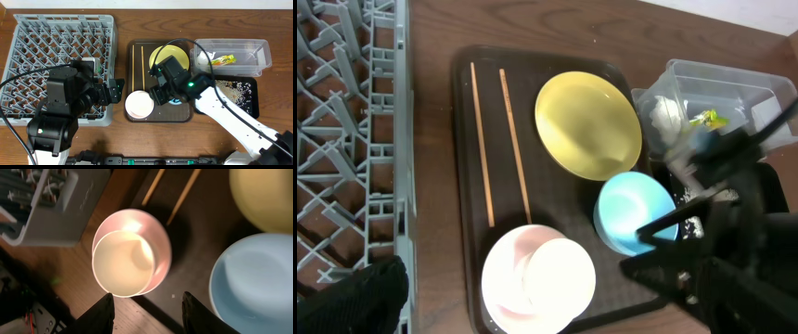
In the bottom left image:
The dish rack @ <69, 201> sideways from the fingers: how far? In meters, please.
left 0.116 meters
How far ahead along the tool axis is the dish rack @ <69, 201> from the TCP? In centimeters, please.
16.3 centimeters
